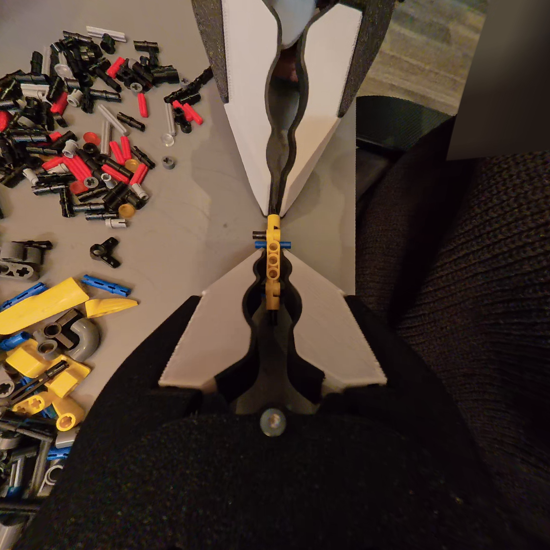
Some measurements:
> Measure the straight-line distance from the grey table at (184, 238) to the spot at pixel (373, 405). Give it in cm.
13.2 centimetres
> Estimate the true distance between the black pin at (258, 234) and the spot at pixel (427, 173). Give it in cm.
16.8 centimetres
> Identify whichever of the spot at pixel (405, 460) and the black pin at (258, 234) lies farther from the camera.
the black pin at (258, 234)
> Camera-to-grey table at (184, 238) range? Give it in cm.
14.6 centimetres
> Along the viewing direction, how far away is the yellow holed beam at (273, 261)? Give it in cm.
13.4 centimetres
